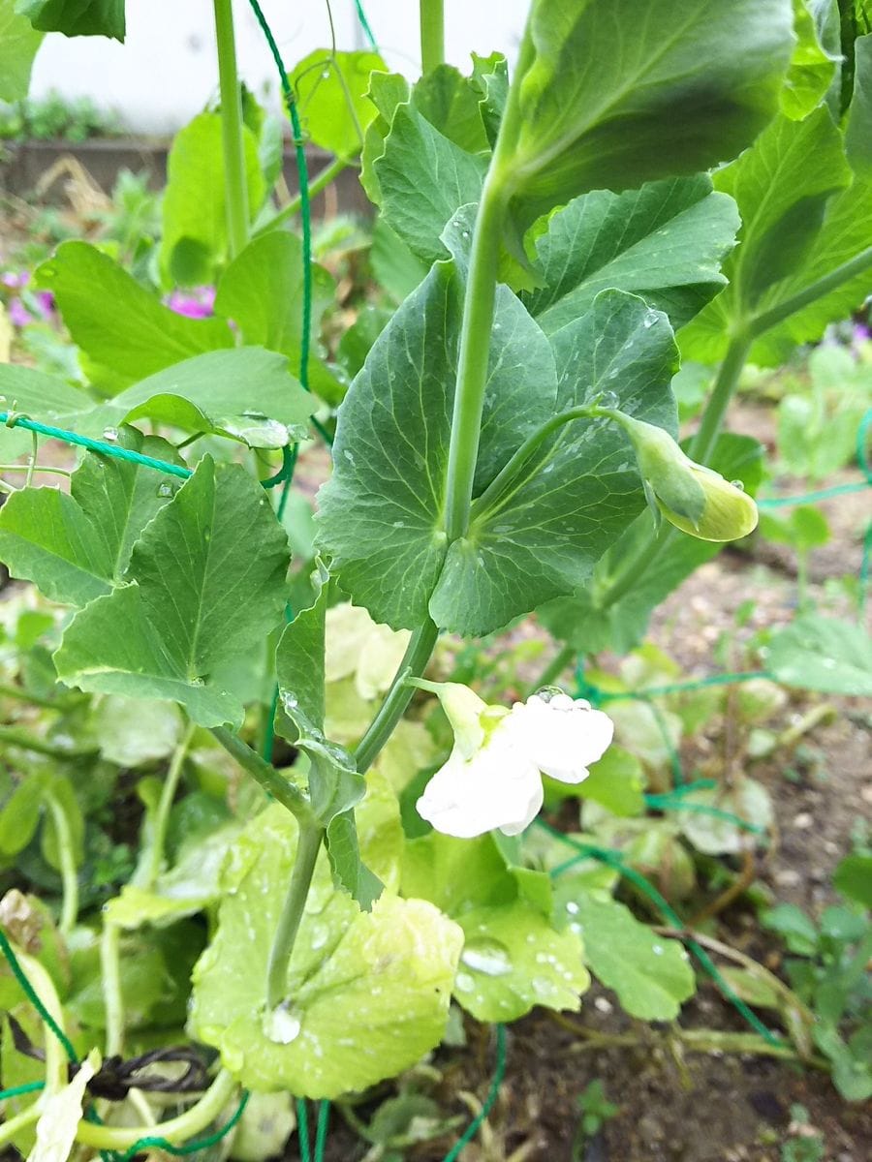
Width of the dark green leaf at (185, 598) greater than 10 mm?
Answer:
Yep.
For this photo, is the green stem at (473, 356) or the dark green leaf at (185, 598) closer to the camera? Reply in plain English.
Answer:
Looking at the green stem at (473, 356) and the dark green leaf at (185, 598), what sits nearer the lens is the green stem.
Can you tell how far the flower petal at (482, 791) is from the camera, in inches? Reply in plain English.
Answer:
From where the picture was taken, the flower petal at (482, 791) is about 8.5 in away.
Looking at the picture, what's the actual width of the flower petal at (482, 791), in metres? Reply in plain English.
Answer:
The flower petal at (482, 791) is approximately 0.017 m in width.
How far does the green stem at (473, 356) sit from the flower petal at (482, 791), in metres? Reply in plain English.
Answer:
A string stretched from the flower petal at (482, 791) to the green stem at (473, 356) would measure 0.085 m.
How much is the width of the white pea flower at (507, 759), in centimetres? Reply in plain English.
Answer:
The true width of the white pea flower at (507, 759) is 2.9 cm.
